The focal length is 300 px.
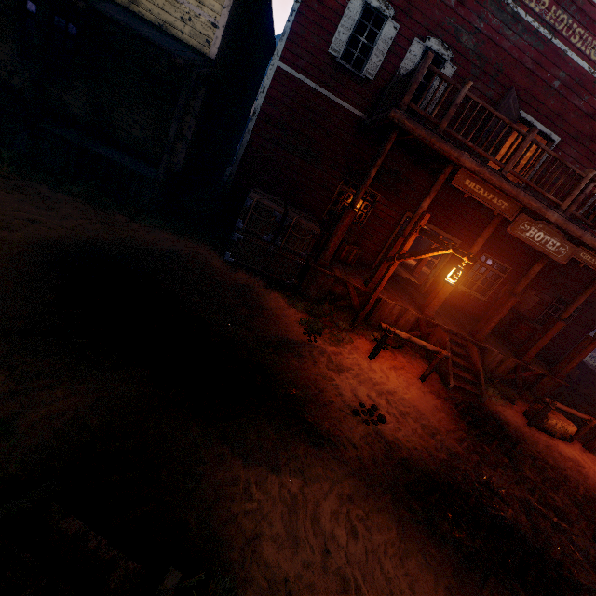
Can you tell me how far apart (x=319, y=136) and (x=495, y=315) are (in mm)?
7659

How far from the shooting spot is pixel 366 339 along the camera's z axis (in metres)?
7.91

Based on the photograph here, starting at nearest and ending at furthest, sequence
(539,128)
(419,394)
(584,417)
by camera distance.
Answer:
(419,394), (584,417), (539,128)

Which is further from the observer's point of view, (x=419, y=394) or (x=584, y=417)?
(x=584, y=417)

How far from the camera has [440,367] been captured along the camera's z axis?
818 centimetres

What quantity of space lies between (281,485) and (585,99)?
43.7 feet

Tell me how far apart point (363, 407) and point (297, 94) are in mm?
8704

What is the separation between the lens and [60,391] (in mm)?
3098

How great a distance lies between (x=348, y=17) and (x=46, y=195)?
345 inches

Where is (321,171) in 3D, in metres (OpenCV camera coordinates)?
(0.77, -4.10, 9.67)

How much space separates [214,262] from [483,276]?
10.1 meters

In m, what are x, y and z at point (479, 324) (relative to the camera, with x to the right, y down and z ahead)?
(5.71, 0.84, 9.40)

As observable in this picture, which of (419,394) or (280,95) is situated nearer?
(419,394)

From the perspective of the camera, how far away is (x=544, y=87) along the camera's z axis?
8.88m

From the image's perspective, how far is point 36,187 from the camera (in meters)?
6.55

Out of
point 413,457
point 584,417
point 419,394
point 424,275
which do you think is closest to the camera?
point 413,457

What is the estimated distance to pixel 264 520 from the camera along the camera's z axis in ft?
9.69

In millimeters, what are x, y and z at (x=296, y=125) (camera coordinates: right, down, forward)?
(-42, -5253, 9062)

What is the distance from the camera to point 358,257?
10984 mm

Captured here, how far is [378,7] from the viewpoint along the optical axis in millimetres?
7914

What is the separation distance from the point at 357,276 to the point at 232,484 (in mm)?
7001

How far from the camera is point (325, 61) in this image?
8.41 m

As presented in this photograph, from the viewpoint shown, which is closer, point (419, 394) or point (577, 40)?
point (419, 394)
